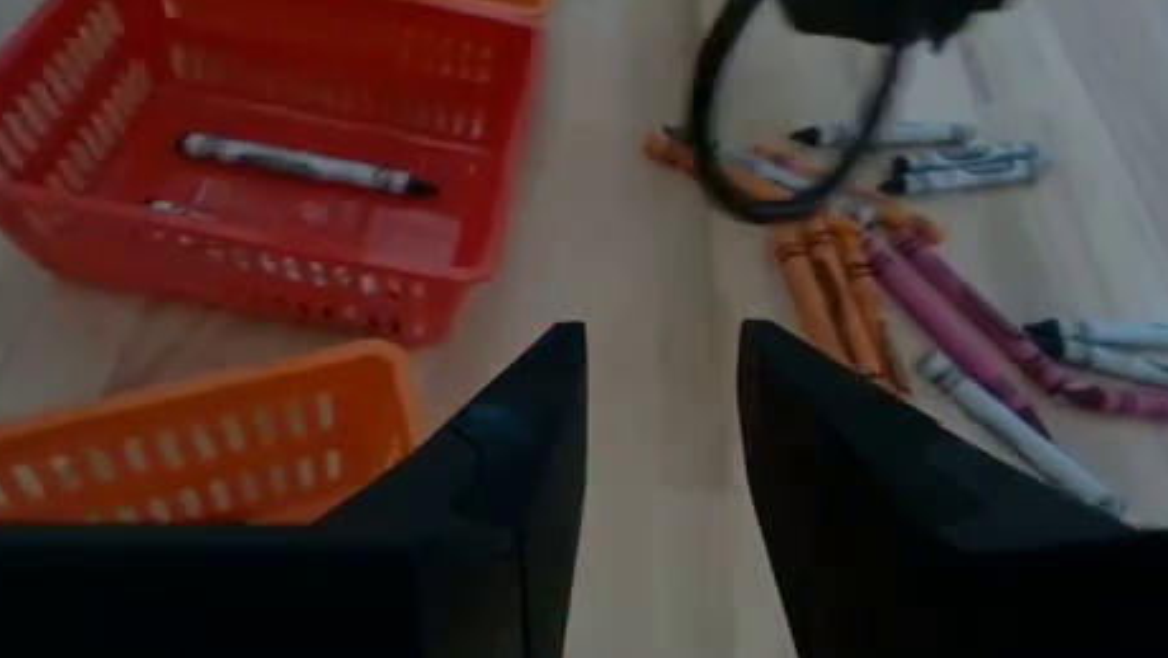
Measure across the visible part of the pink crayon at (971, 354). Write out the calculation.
Physical size ≈ 8.9 cm
Edge pixels: (865, 242), (1048, 436)
Size in pixels = √((1048 − 865)² + (436 − 242)²) = 267 px
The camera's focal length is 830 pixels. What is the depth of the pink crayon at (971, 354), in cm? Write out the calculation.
Depth = focal length × physical size / size in pixels = 830 × 8.9 / 267 = 27.7 cm
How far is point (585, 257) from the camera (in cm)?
29.6
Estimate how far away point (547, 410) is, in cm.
7.8
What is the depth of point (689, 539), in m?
0.235
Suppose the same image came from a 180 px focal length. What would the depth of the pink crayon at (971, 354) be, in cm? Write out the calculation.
Depth = focal length × physical size / size in pixels = 180 × 8.9 / 267 = 6.0 cm
